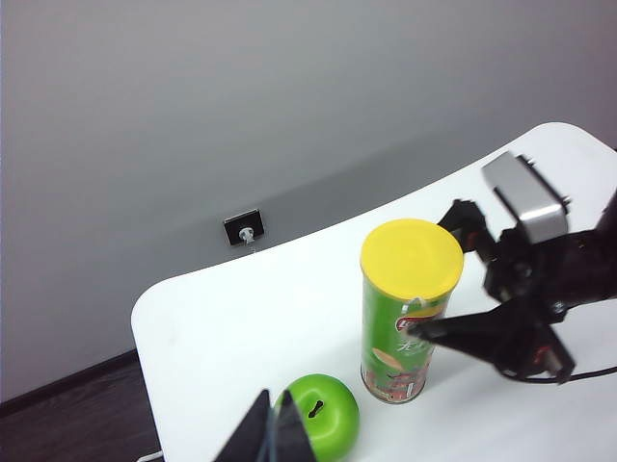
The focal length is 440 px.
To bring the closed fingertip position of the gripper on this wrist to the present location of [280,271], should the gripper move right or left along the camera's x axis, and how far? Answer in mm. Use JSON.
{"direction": "left", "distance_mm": 38}

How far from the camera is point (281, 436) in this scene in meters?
0.080

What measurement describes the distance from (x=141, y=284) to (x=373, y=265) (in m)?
0.846

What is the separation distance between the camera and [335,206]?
1.104 meters

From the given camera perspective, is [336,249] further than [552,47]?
No

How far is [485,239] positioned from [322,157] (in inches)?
26.13

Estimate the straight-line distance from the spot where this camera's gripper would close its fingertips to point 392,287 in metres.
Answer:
0.208

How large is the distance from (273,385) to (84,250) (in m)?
0.605

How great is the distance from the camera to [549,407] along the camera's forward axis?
430mm

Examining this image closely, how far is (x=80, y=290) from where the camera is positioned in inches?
37.60

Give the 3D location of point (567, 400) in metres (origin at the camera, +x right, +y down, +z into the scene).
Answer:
(0.247, 0.167, 0.433)

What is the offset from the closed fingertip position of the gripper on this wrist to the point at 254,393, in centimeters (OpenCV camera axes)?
(-5.6, 13.3, 36.9)

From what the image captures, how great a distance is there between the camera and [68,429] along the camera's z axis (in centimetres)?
113.6

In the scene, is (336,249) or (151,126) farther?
(151,126)

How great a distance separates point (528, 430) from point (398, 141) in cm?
73.6

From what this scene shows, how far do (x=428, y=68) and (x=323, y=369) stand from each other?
27.64 inches

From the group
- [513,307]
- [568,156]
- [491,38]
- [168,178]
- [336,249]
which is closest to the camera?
[513,307]

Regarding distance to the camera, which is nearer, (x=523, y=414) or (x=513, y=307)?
(x=513, y=307)

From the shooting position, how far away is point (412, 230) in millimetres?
323

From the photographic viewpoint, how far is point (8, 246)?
0.808 m

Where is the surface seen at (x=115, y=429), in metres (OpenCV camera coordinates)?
(-0.517, 0.508, 1.129)

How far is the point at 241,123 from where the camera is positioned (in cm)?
82.7

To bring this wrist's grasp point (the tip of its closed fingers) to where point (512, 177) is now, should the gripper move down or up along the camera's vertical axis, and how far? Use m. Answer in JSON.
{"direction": "up", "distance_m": 0.074}

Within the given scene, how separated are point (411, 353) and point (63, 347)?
100.9cm

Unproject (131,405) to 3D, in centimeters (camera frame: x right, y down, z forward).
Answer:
(-49.1, 46.2, 116.8)

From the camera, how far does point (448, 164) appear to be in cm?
117.3

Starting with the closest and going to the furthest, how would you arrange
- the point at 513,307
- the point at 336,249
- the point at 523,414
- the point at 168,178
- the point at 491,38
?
the point at 513,307
the point at 523,414
the point at 336,249
the point at 168,178
the point at 491,38
